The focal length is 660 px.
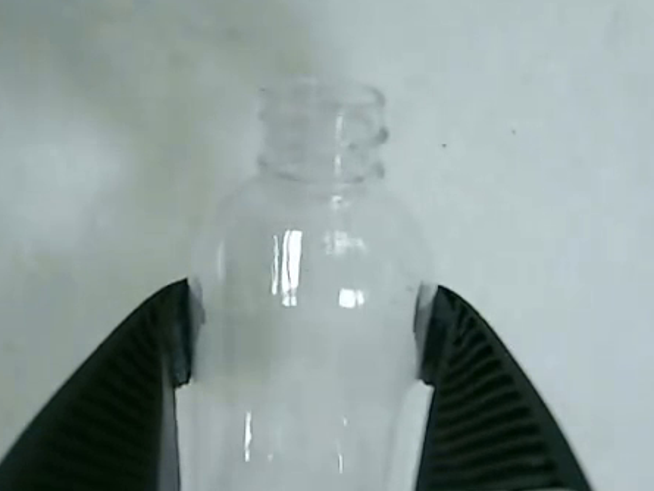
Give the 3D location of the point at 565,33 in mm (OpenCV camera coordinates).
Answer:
(56, -50, 156)

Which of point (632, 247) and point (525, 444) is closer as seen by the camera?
point (525, 444)

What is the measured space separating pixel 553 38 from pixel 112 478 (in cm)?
13.3

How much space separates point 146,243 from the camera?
0.564 feet

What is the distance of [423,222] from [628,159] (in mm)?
53

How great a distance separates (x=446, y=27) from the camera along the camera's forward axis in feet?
0.506

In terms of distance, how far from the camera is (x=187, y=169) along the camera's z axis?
16.7cm

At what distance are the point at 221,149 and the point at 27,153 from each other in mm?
48

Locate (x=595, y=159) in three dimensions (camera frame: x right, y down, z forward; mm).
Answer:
(67, -22, 167)

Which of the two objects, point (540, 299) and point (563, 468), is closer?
point (563, 468)

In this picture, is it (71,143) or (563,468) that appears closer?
(563,468)

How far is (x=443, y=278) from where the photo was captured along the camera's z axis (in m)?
0.178

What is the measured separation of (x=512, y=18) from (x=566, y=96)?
0.077 ft

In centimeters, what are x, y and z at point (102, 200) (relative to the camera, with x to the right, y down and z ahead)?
(-5.7, -1.1, 16.9)

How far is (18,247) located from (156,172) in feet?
0.137

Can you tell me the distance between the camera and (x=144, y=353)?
0.111 meters

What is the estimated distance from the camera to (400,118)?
0.163 m

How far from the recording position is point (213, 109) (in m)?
0.162

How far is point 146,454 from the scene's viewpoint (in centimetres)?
9.2

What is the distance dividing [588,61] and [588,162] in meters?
0.025

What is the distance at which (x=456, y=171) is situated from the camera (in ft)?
0.548
